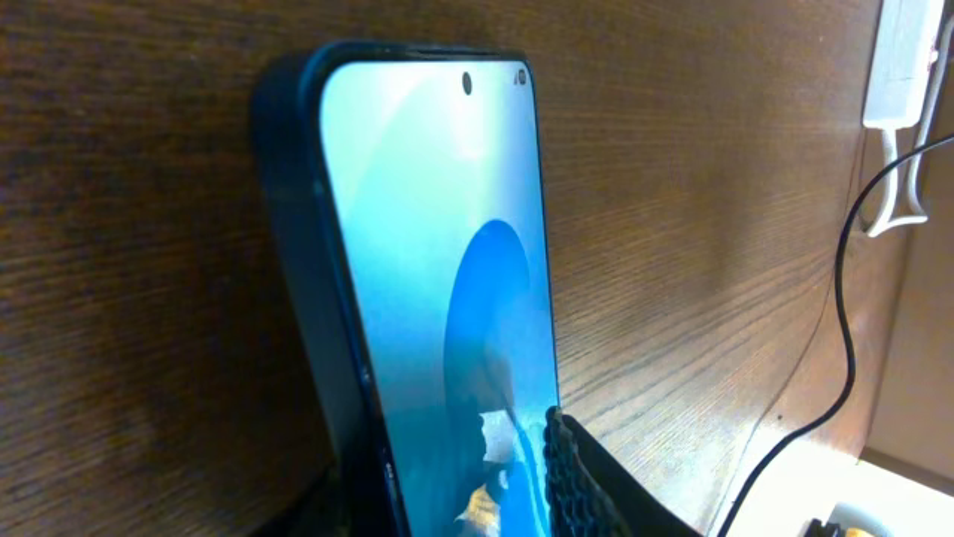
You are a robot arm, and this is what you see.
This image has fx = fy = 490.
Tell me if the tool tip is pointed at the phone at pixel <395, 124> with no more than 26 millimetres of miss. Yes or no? No
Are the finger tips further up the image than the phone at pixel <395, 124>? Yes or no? No
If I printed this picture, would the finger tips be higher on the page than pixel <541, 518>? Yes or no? Yes
